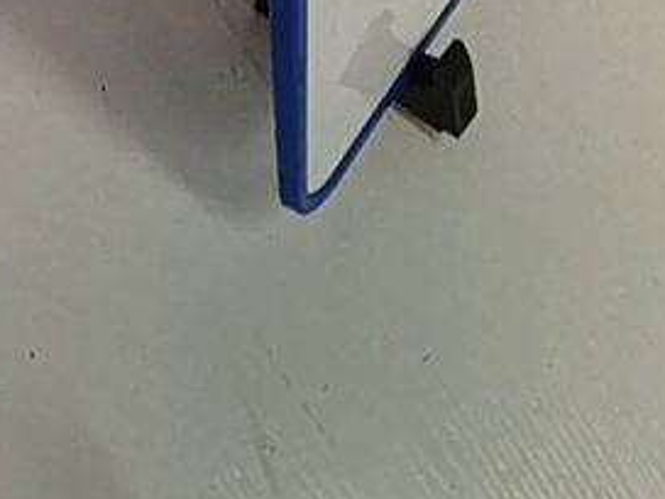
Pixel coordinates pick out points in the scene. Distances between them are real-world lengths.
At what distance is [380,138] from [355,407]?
0.083 meters

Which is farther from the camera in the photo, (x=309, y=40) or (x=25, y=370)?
(x=25, y=370)

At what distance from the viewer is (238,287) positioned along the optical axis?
0.229 meters

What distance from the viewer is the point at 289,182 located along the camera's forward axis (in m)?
0.198

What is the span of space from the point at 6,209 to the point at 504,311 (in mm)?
149

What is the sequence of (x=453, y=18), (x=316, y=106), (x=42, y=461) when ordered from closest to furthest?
(x=316, y=106), (x=42, y=461), (x=453, y=18)

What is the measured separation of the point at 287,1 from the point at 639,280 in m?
0.179

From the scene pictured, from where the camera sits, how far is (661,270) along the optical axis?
0.275 m

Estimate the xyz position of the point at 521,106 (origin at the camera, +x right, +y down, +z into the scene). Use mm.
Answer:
(64, -49, 275)

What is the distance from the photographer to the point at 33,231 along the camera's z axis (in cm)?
21.7

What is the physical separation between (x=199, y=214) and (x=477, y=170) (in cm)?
9.0

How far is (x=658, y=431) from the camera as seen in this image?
0.256 m

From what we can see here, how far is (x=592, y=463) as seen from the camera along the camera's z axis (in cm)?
24.5

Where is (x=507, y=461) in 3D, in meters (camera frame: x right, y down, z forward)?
(0.052, 0.062, 0.237)

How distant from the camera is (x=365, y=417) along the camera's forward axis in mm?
229

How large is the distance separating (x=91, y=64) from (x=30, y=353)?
0.086 meters

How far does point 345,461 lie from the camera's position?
8.80 inches

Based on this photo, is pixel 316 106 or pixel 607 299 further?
pixel 607 299

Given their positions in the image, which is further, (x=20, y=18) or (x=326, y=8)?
(x=20, y=18)

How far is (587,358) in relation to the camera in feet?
0.839

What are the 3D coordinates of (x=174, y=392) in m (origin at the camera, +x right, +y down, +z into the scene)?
(-0.042, 0.037, 0.216)

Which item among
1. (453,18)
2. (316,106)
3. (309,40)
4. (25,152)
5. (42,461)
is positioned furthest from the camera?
(453,18)

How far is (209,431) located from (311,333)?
1.57 inches
